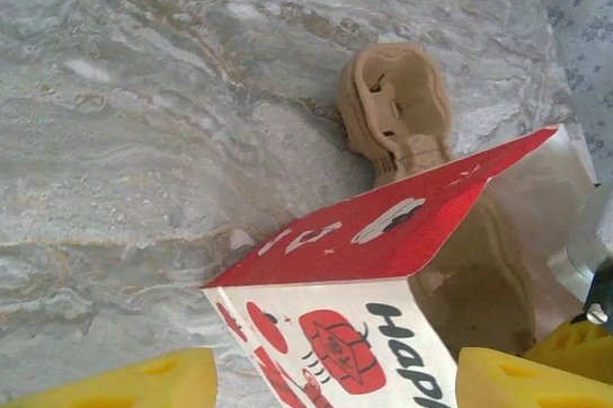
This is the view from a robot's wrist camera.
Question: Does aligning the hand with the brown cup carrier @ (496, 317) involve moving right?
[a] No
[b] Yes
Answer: b

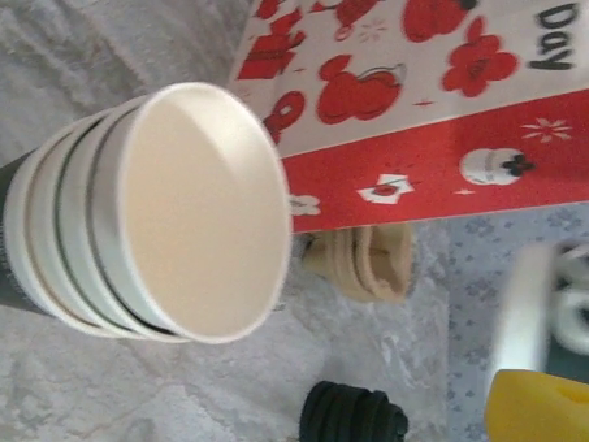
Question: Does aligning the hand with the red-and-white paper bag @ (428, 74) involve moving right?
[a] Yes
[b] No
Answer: a

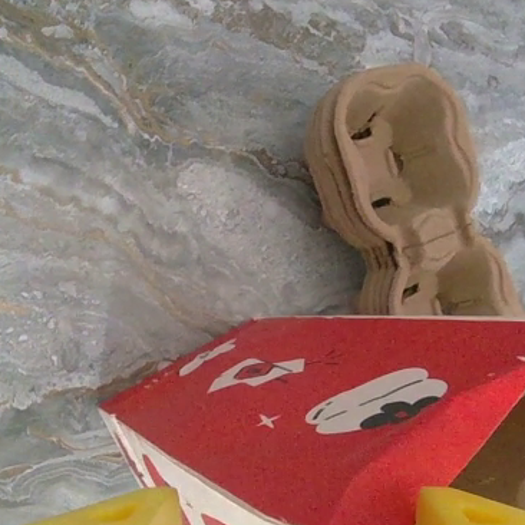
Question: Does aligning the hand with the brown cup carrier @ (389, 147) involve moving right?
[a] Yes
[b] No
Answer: a

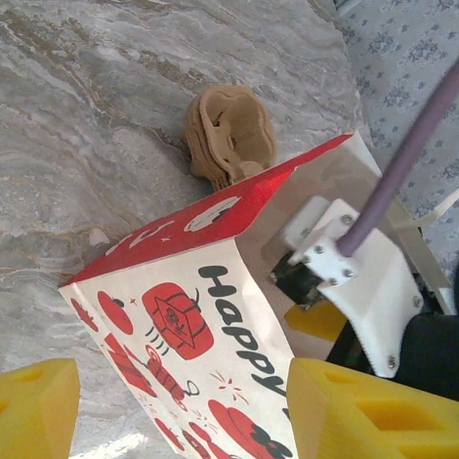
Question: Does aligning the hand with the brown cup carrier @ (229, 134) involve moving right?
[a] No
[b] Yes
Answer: b

